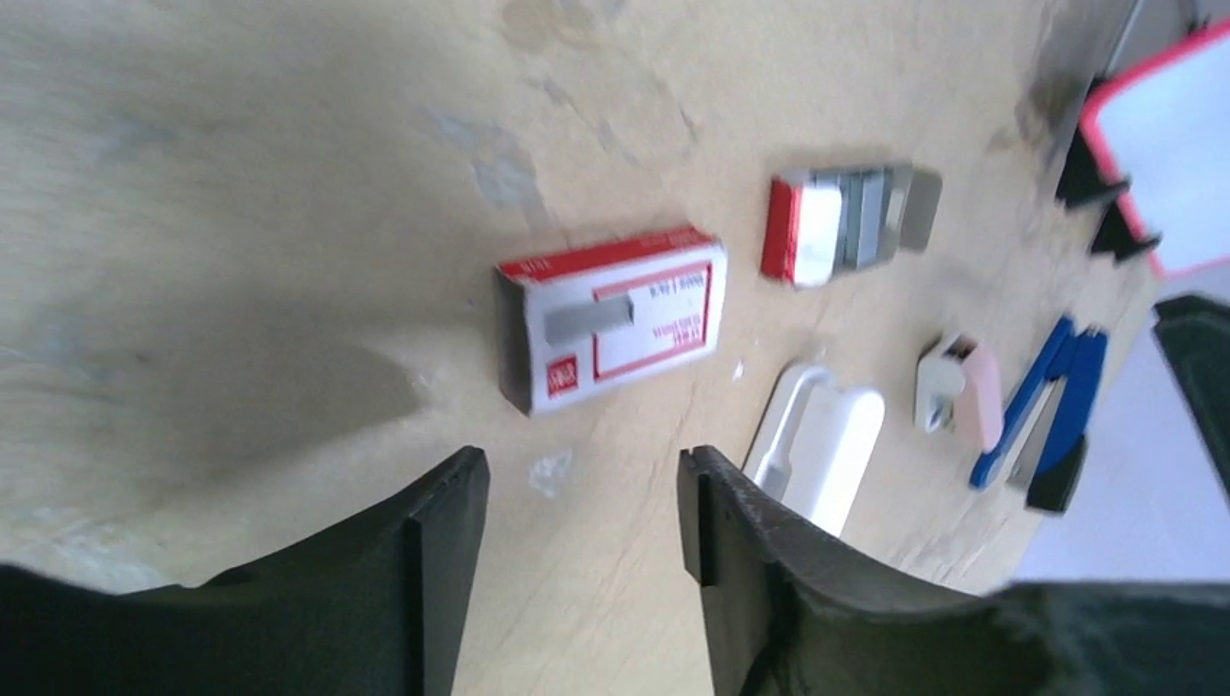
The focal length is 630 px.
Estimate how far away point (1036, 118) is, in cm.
32.6
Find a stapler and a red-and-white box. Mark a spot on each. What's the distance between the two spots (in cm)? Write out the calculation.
Stapler: at (1056, 392), depth ≈ 47.6 cm
Red-and-white box: at (608, 308), depth ≈ 16.5 cm
Difference in the image plane ≈ 34.0 cm
Depth difference = 47.6 - 16.5 = 31.1 cm
Total distance = √(difference in the image plane² + depth difference²) = √(34.0² + 31.1²) = 46.1 cm
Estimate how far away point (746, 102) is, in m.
0.191
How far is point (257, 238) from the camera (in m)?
0.122
